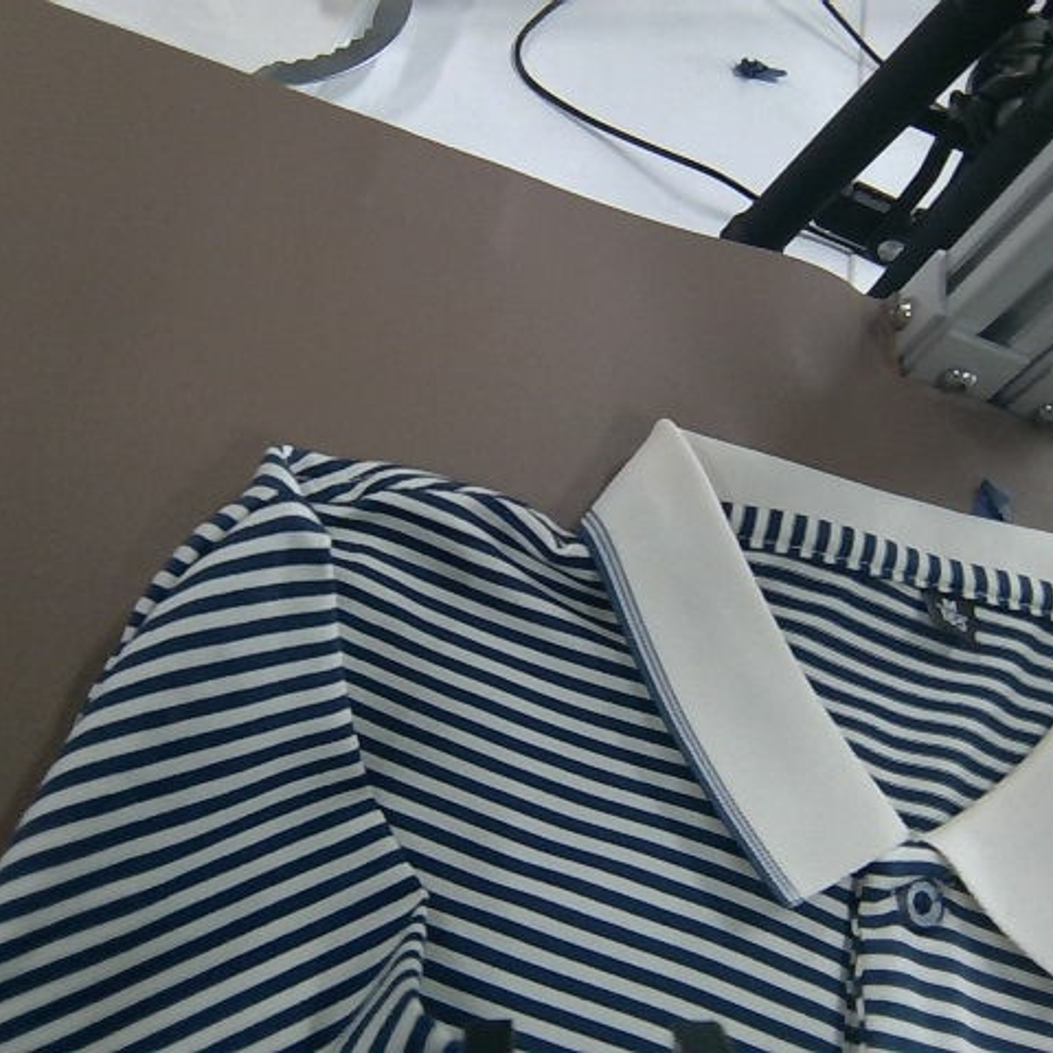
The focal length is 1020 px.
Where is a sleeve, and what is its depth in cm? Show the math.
Pixel: (205, 887)
Endpoints: (71, 733), (419, 918)
Size in pixels = sqrt((419 - 71)^2 + (918 - 733)^2) = 394 px
Real size: about 7.7 cm
Distance = focal length * real size / size in pixels = 1020 * 7.7 / 394 = 19.9 cm
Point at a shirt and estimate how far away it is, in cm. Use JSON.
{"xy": [790, 755], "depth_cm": 23.9}
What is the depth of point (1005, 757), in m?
0.26
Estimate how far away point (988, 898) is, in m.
0.23
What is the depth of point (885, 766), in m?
0.25
